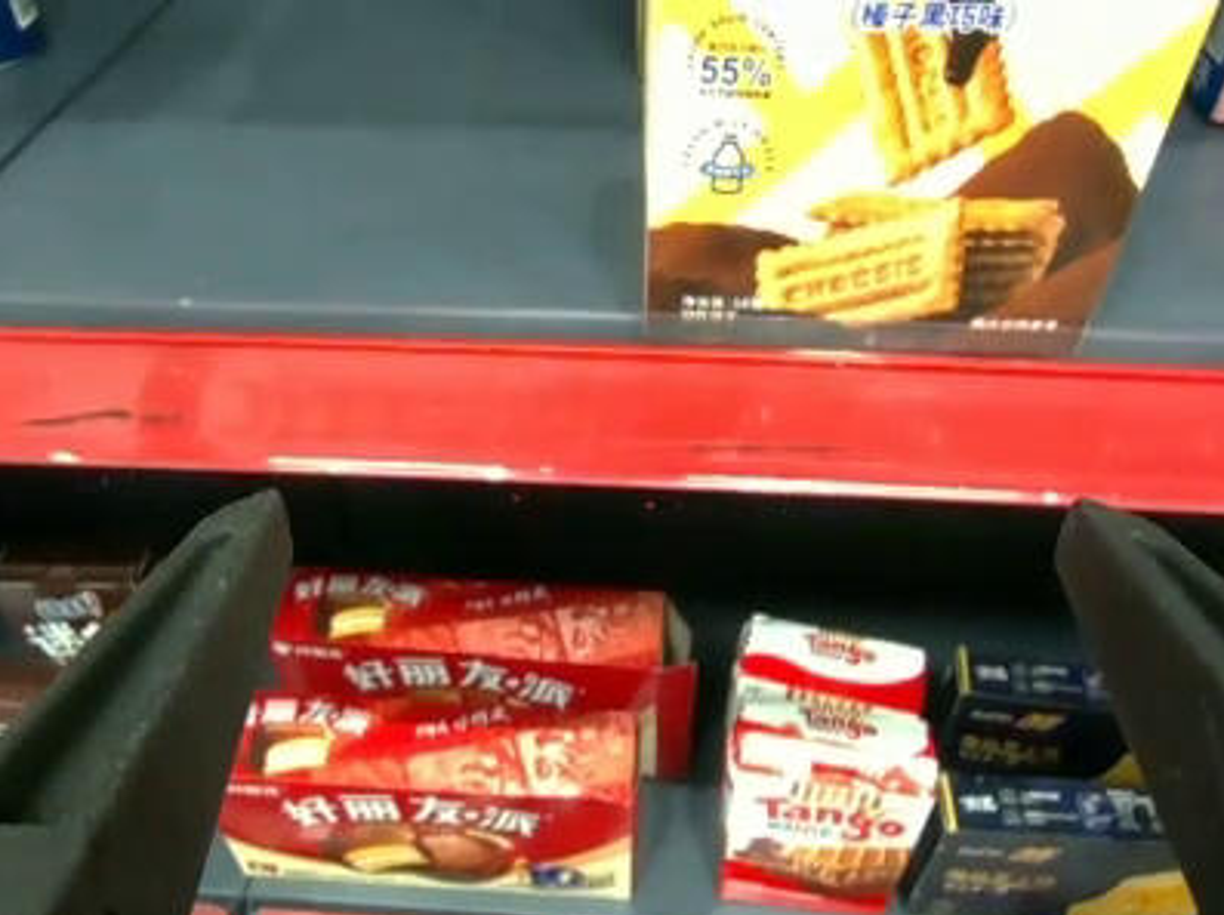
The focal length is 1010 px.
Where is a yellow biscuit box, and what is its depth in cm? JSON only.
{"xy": [904, 143], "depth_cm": 23.2}
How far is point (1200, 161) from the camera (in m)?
0.34
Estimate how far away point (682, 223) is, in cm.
25.3
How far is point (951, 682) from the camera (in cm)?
58.5
